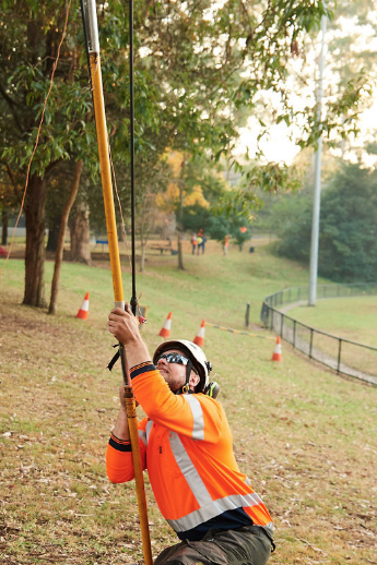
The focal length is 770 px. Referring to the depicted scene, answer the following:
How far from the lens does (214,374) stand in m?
13.8

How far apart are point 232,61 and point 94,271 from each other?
19.5m

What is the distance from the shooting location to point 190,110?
996cm

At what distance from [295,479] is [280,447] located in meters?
1.38

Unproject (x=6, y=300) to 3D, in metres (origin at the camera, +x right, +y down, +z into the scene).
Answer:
(-4.20, 0.42, 17.57)

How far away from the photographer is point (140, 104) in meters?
8.71

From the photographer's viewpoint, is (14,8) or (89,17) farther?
(14,8)

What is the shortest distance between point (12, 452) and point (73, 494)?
3.74 ft

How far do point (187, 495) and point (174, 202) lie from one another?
1391 inches

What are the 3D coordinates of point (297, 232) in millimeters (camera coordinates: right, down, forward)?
(7303, -3267, 52263)

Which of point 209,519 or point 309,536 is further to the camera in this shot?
point 309,536

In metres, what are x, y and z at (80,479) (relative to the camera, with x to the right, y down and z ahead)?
(-0.97, 1.76, 6.72)

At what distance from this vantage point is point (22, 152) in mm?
11941

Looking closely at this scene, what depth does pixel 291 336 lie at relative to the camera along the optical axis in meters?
22.8

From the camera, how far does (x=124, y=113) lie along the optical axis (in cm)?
1478

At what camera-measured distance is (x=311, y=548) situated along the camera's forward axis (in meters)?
5.93

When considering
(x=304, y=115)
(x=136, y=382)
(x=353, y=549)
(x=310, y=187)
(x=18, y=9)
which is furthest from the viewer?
(x=310, y=187)

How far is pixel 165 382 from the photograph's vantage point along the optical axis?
11.7 feet

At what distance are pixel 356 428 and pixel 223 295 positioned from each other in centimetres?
2445

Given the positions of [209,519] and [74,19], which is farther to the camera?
[74,19]

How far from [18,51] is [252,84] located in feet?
23.4

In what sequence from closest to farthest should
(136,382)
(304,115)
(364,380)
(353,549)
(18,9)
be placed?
(136,382), (353,549), (304,115), (18,9), (364,380)

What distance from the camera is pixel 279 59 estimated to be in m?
8.59
